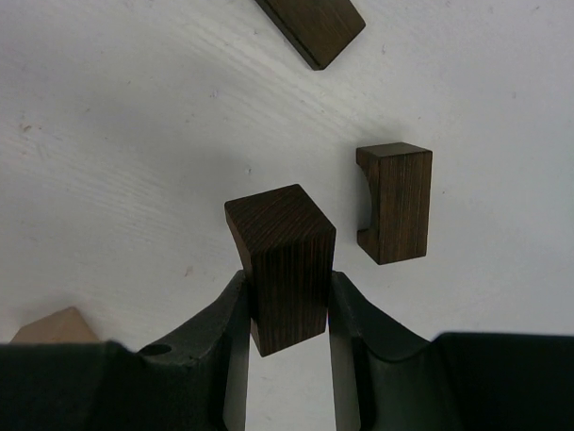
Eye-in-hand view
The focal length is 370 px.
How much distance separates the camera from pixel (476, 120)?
21.2 centimeters.
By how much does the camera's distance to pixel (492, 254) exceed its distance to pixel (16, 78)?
9.1 centimeters.
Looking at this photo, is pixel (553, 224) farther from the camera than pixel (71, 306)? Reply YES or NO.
YES.
